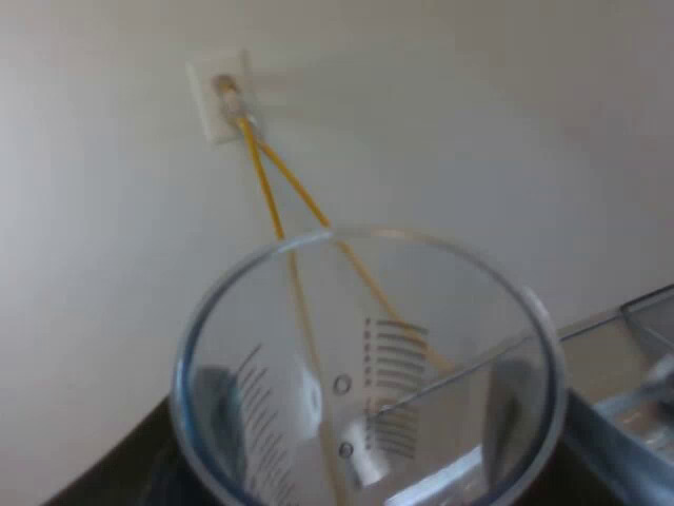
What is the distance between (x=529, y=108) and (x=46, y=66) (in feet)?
2.17

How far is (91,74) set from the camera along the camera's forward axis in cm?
83.5

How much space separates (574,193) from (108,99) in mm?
701

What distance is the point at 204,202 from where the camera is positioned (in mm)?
936

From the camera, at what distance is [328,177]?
0.98 metres

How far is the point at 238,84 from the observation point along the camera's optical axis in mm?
904

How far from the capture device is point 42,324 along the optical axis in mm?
901

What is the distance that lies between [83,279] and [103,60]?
29.9cm

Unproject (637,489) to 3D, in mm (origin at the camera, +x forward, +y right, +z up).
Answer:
(73, 33, -25)

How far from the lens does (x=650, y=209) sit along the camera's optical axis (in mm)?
1078

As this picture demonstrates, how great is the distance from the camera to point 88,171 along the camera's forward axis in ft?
2.85

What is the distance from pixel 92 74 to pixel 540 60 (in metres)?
0.62

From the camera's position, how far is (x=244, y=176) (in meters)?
0.95

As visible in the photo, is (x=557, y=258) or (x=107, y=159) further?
(x=557, y=258)

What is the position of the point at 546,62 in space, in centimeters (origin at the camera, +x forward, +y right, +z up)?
(93.3, 29.1, 29.9)

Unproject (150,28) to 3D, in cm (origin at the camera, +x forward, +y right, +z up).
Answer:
(84.6, -25.7, 31.5)

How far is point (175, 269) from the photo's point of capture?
94.8cm

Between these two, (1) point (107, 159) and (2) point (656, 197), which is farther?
(2) point (656, 197)

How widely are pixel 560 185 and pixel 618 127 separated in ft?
0.42

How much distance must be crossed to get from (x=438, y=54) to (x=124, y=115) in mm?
436

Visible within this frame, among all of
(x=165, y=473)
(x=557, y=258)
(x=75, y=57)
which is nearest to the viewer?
(x=165, y=473)

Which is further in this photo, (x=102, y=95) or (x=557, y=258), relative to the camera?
(x=557, y=258)

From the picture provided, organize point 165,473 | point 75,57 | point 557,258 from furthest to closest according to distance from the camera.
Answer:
point 557,258, point 75,57, point 165,473
